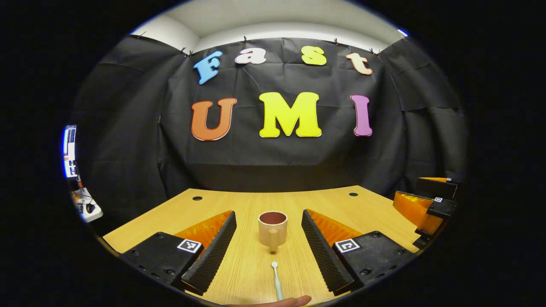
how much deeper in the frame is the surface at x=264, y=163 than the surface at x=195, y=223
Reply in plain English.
Depth difference is 32.6 cm.
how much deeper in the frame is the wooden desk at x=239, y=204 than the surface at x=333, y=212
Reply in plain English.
Depth difference is 9.4 cm.
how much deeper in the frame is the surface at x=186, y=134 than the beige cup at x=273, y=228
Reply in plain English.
Depth difference is 41.7 cm.
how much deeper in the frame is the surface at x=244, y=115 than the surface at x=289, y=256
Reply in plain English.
Depth difference is 45.2 cm.
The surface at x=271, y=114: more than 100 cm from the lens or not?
no
